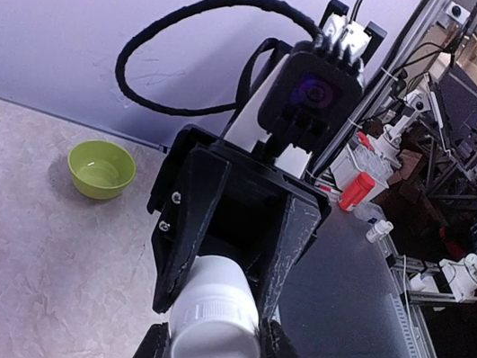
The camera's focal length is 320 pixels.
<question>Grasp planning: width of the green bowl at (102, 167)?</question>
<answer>10.7 cm</answer>
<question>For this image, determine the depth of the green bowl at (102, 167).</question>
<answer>52.7 cm</answer>
